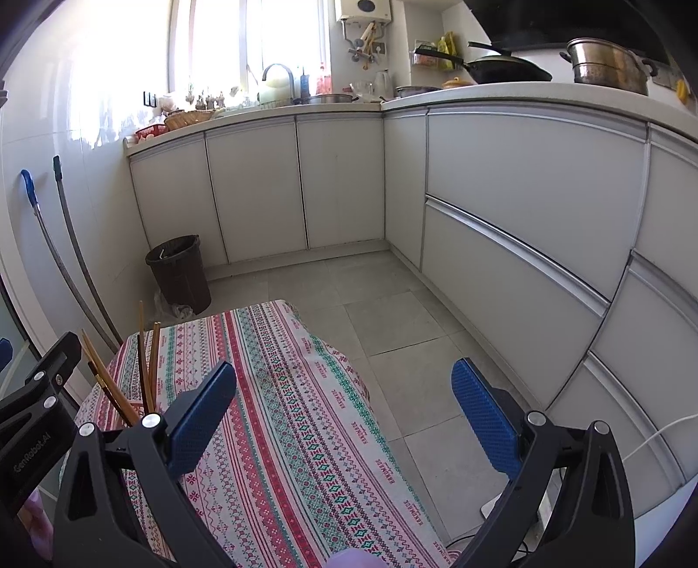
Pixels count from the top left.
Tell me the distance from the viewpoint to the grey floor tiles at <393, 315>. Give it in cm. Roughly is fine. Tell me briefly. -> Its depth is about 100 cm.
Tell me the distance between the camera and pixel <336, 148>. Give it in cm. Roughly is fine. Tell me briefly. -> 110 cm, roughly.
At what distance from the camera does pixel <297, 515> appear in cm? Roughly is fine. Tell me briefly. -> I'd estimate 24 cm.
what is distance of pixel <567, 334> to the camera
Give it in cm. Roughly is fine. Tell me briefly. -> Roughly 42 cm.
Is the camera more than 60 cm away from pixel <357, 175>? Reply YES or NO. -> YES
Which is closer to where the photo was taken from, pixel <152, 108> or pixel <435, 412>? Tell me briefly. -> Pixel <435, 412> is closest.
How far into the scene is pixel <299, 65>, counting from the camera in cm? Roughly is fine. Tell me briefly. -> Its depth is about 126 cm.
